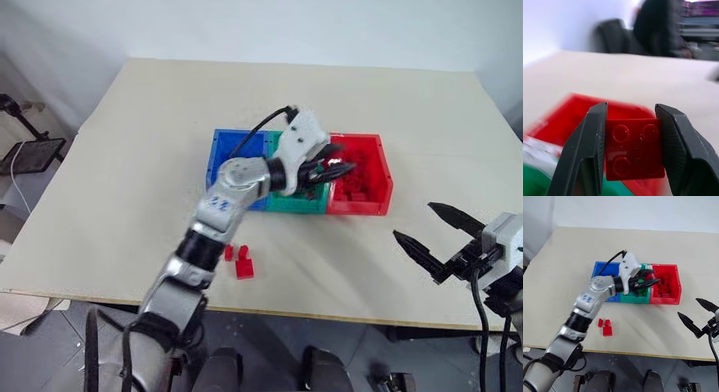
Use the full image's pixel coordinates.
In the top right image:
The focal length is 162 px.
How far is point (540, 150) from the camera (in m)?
0.189
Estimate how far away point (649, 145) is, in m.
0.086
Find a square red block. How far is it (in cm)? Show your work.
Pixel: (634, 149)
Edges: (634, 179), (635, 119)
Span in the image = √((635 - 634)² + (179 - 119)²) = 60 px
Physical span ≈ 3.2 cm
Distance from the camera = focal length · physical span / span in the image = 162 · 3.2 / 60 = 8.6 cm
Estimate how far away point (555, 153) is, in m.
0.184
